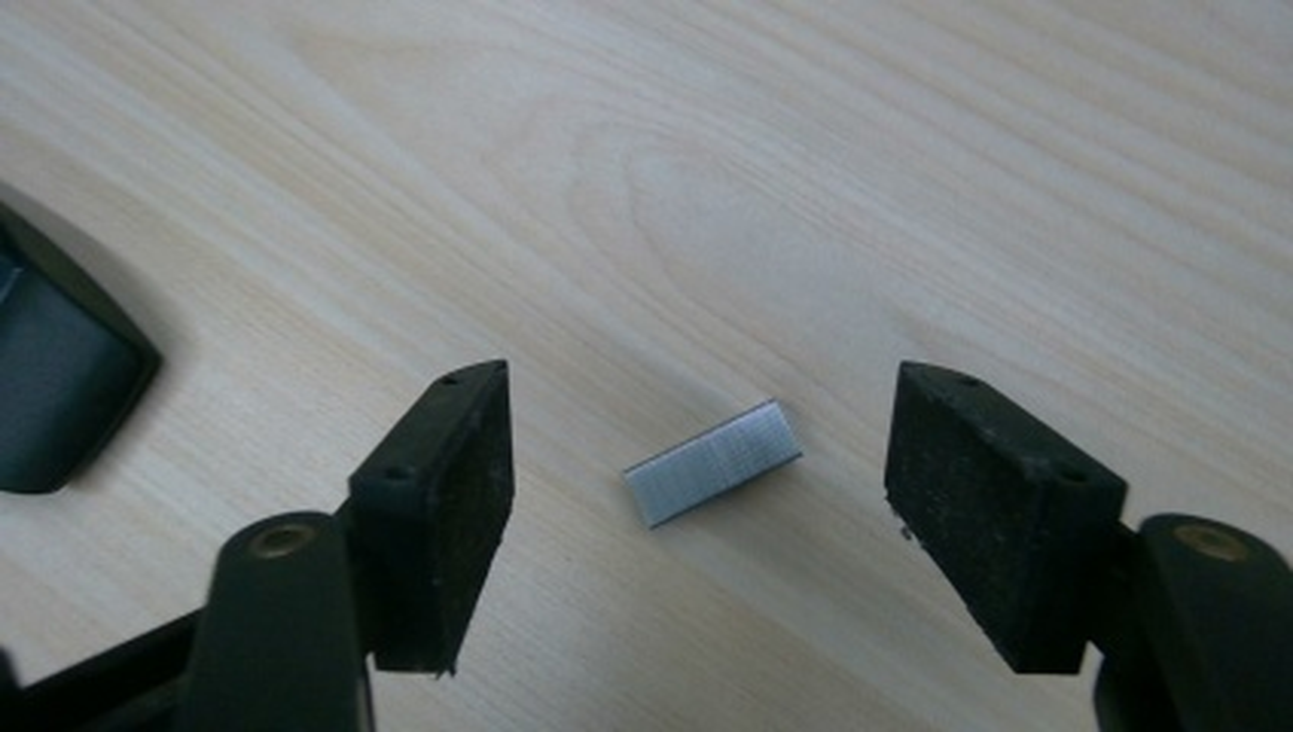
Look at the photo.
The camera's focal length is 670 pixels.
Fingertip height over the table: 1.3 inches
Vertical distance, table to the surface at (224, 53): 0.0 inches
